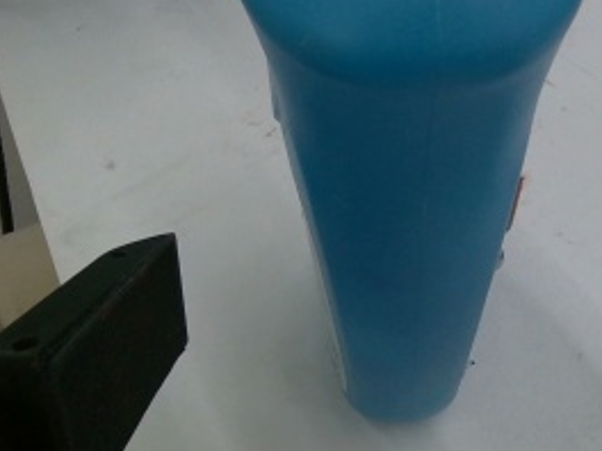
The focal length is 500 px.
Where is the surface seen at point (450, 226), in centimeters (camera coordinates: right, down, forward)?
(2.7, 0.0, 8.7)

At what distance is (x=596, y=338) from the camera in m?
0.18

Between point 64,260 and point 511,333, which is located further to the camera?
point 64,260

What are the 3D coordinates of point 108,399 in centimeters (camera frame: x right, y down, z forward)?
(-2.7, 2.5, 7.4)

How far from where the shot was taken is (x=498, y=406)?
17.5 cm

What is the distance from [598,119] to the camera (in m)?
0.25

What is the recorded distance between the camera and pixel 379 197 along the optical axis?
0.08 meters

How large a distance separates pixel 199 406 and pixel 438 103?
6.55 inches

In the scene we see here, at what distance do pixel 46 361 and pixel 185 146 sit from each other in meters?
0.23

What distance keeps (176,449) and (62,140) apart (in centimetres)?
19.4

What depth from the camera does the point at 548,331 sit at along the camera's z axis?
0.19m

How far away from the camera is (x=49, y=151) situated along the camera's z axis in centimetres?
29.5

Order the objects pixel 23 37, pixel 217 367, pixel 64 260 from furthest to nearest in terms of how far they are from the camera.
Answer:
pixel 23 37 > pixel 64 260 > pixel 217 367

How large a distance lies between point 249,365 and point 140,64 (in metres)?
0.22

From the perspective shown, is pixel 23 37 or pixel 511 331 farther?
pixel 23 37

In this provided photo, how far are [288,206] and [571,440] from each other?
0.511ft

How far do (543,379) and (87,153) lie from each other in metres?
0.26

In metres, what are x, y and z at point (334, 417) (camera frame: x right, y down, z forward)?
(0.013, 0.071, 0.183)

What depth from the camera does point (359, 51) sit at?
5.9cm

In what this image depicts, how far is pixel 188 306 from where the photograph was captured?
22.2 cm

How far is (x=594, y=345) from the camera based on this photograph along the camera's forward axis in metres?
0.18

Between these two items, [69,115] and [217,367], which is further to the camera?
[69,115]

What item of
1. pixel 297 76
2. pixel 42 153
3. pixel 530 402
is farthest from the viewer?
pixel 42 153
